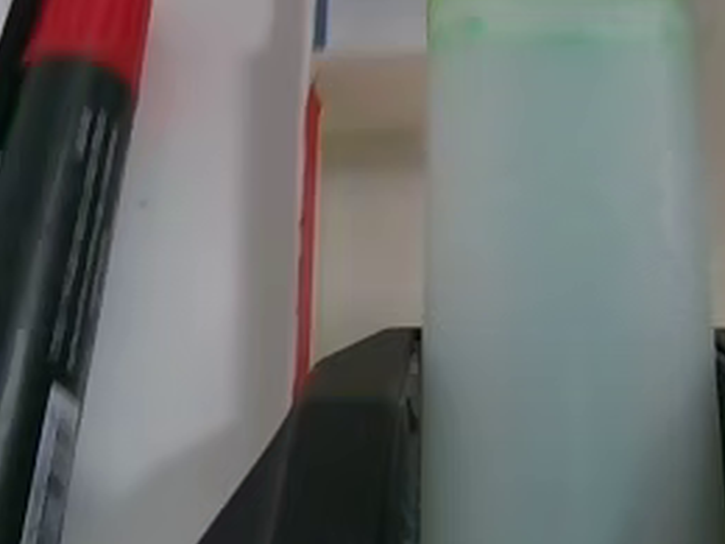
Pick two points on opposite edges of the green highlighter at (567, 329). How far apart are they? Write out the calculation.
Actual size: about 2.3 cm
Edges: (425, 329), (709, 329)
Size in the image = 709 - 425 = 284 px
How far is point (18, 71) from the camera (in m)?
0.161
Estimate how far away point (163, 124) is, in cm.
16.6
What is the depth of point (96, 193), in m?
0.147
